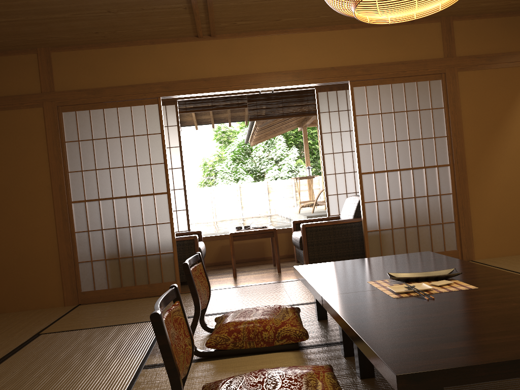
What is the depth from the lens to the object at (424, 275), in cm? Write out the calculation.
Opposite edges: (389, 277), (461, 273)
Real size across the view ≈ 37.2 cm
Size in the image = √((461 - 389)² + (277 - 273)²) = 72 px
Focal length ≈ 450 px
Depth = focal length × real size / size in the image = 450 × 37.2 / 72 = 232.5 cm
